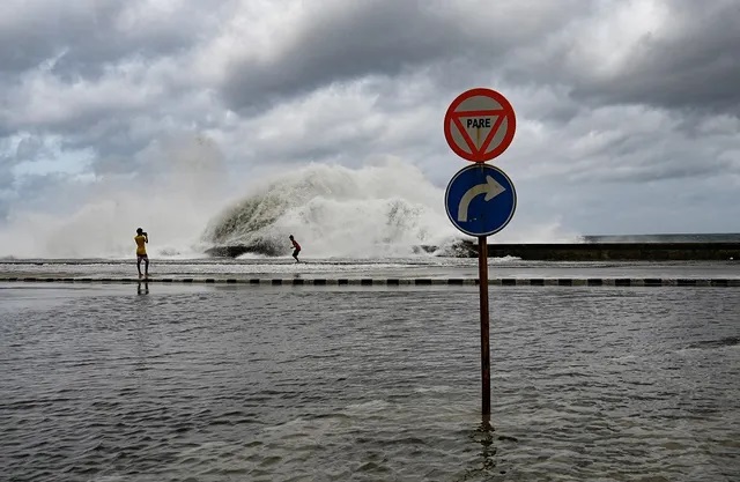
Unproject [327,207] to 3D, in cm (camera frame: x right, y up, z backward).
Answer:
(-361, 287, -5597)

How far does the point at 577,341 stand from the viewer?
9078mm

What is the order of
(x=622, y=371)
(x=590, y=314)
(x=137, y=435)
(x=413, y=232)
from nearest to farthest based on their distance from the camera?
(x=137, y=435) → (x=622, y=371) → (x=590, y=314) → (x=413, y=232)

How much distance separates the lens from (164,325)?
11.6 meters

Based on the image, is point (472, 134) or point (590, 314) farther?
point (590, 314)

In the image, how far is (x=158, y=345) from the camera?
9367mm

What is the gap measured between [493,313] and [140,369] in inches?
276

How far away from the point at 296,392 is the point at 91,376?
253cm

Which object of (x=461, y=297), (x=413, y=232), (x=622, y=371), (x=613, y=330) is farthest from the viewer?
(x=413, y=232)

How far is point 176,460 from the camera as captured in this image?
14.5ft

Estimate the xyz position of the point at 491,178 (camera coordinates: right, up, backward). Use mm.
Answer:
(1004, 514, -5387)

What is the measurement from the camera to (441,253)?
5019cm

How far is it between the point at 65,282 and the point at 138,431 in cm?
2194

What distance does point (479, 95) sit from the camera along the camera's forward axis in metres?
5.43

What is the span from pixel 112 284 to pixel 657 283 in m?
18.1

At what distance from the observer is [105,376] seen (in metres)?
7.26

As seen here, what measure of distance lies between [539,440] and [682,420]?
4.38 ft

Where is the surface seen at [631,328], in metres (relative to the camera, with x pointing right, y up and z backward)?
(4.09, -1.37, -10.22)

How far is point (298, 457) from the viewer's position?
445 centimetres

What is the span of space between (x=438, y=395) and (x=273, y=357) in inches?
113

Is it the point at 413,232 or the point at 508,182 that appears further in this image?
the point at 413,232

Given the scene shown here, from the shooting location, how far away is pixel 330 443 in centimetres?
473
